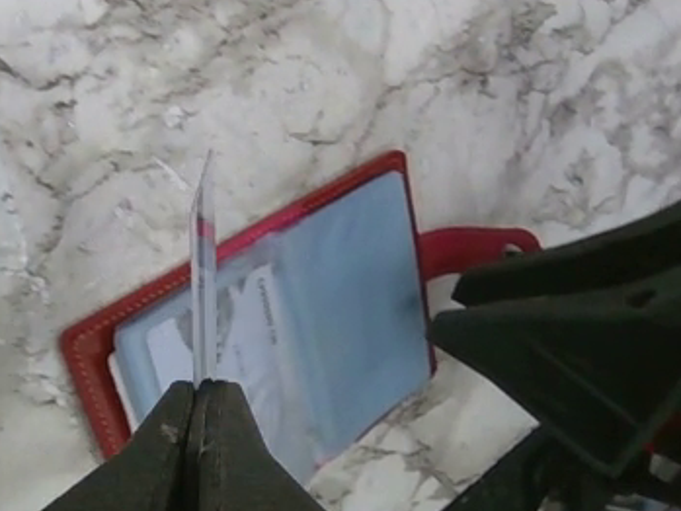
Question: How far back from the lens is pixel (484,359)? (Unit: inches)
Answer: 12 in

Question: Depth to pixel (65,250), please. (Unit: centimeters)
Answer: 24 cm

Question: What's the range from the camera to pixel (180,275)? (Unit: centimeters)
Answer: 27 cm

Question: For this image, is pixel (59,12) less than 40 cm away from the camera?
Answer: yes

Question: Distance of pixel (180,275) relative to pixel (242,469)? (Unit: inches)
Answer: 7 in

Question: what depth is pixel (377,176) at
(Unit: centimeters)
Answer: 33 cm

